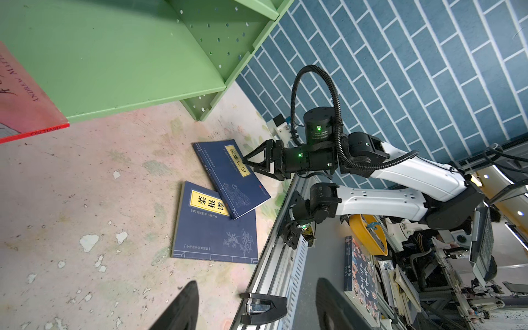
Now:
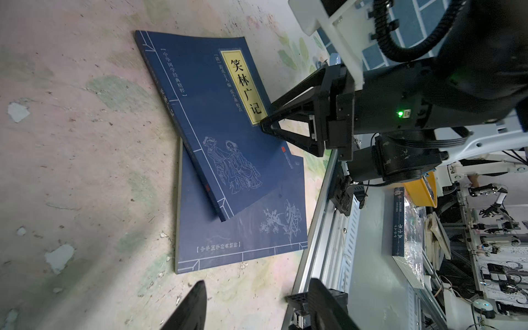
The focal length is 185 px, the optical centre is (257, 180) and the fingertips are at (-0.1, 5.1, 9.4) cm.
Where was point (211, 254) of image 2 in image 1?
[192, 250]
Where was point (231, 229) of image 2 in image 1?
[204, 239]
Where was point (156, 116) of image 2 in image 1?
[170, 178]
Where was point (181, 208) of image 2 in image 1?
[178, 222]
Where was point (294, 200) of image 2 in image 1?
[248, 230]
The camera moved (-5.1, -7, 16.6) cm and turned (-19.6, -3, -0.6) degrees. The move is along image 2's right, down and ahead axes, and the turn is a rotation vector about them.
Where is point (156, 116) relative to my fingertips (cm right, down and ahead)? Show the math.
Same point in image 1: (170, 178)
Lens distortion: small
Corrected for the turn = (170, 178) rotated by (19.6, 3, 0.6) degrees = (177, 112)
Shift in x = 177 − 156 = 21 px
Pixels from centre = 177 − 257 = -80 px
Depth = (focal length × move right − pixels from centre × move ahead) / shift = (185 × (-5.1) − (-80) × 16.6) / 21 = (-943.5 − (-1328)) / 21 = 384.5 / 21 = 18.3 cm
Right of the camera ≈ -9.9 cm
Down from the camera ≈ -5.9 cm
Offset = (right, down, depth) − fingertips = (-9.9, -5.9, 18.3) − (-0.1, 5.1, 9.4) = (-9.8, -11.0, 8.9) cm
Between the fingers? no
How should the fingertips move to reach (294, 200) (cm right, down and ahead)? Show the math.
Same point in image 1: (248, 230)
Lens distortion: small
Corrected for the turn = (248, 230) rotated by (19.6, 3, 0.6) degrees = (258, 165)
Shift in x = 258 − 294 = -36 px
Pixels from centre = 258 − 257 = 1 px
Depth = (focal length × move right − pixels from centre × move ahead) / shift = (185 × (-5.1) − 1 × 16.6) / (-36) = (-943.5 − 16.6) / (-36) = -960.1 / (-36) = 26.7 cm
Right of the camera ≈ 5.3 cm
Down from the camera ≈ 2.7 cm
Offset = (right, down, depth) − fingertips = (5.3, 2.7, 26.7) − (-0.1, 5.1, 9.4) = (5.4, -2.4, 17.3) cm
Between the fingers? no
